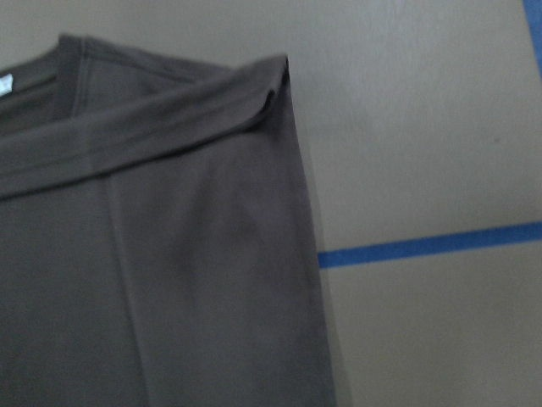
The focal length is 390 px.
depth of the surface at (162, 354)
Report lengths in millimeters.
Roughly 238 millimeters from the viewpoint.

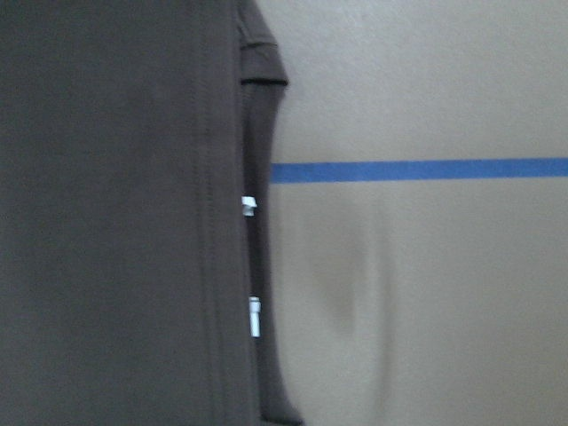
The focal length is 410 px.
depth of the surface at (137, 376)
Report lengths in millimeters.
Roughly 194 millimeters from the viewpoint.

